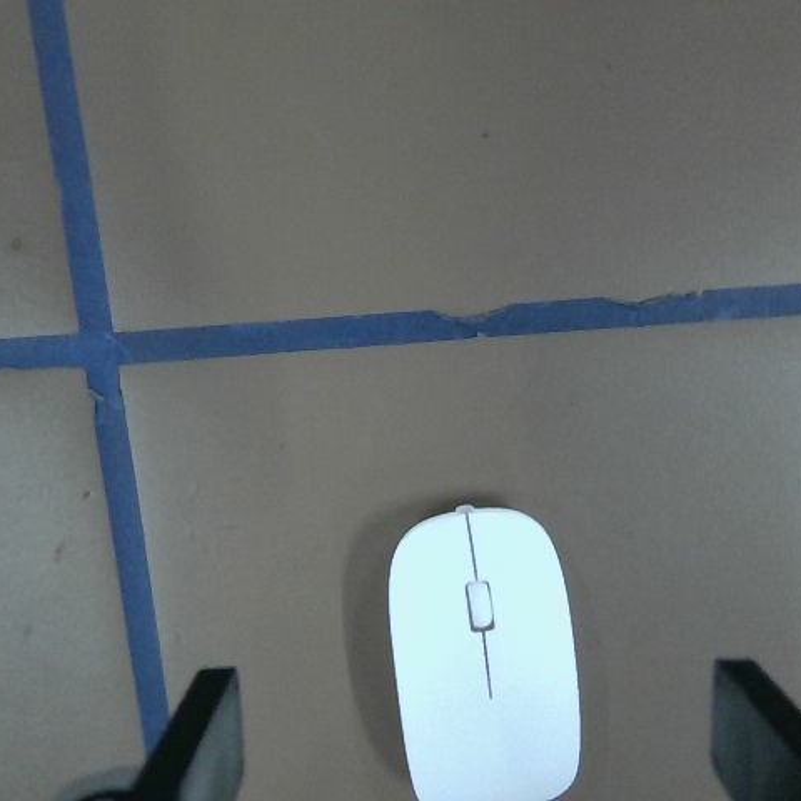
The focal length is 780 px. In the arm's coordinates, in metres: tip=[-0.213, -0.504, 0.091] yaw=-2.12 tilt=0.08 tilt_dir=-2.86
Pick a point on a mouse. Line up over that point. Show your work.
Mouse: pixel (479, 604)
Going straight down, the gripper lands at: (435, 542)
Offset right in the image: about 0.012 m
Offset up in the image: about -0.018 m
Image right, in the arm's axes = (cos(yaw), sin(yaw)) = (cos(-2.12), sin(-2.12)) = (-0.522, -0.853)
Image up, in the arm's axes = (-sin(yaw), cos(yaw)) = (0.853, -0.522)
Move = offset right * image right + offset up * image up = 0.012 * (-0.522, -0.853) + (-0.018) * (0.853, -0.522) = (-0.022, -0.001) m
New position = tip + move = (-0.213, -0.504) + (-0.022, -0.001) = (-0.235, -0.505) m
Length of the move = sqrt((-0.022)^2 + (-0.001)^2) = 0.022 m
Lined up already (within 0.02 m)? 0.022 >= 0.02, so no
